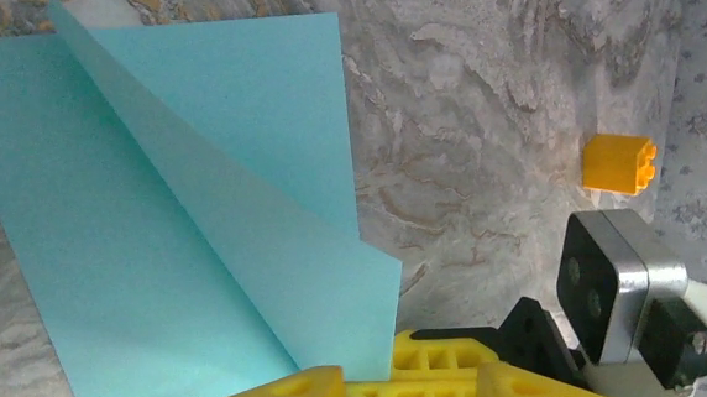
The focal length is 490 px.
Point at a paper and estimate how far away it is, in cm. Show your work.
Pixel: (177, 231)
Edges: (11, 242), (350, 159)
Size in pixels = √((350 − 11)² + (242 − 159)²) = 349 px
Physical size ≈ 9.9 cm
Depth = focal length × physical size ÷ size in pixels = 490 × 9.9 ÷ 349 = 13.9 cm
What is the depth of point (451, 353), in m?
0.186
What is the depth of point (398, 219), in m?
0.201
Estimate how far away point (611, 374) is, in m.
0.175
